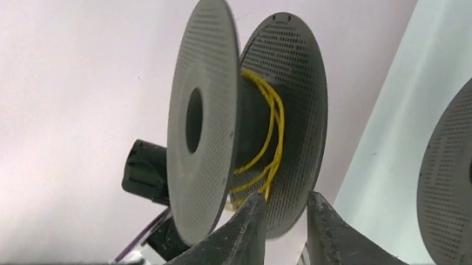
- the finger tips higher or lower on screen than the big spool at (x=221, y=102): Lower.
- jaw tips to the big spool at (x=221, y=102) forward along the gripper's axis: 0.103 metres.
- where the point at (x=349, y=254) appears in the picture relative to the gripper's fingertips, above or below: Below.
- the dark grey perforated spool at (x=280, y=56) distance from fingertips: 0.193 metres.
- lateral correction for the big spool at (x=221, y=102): Left: 0.043 metres.
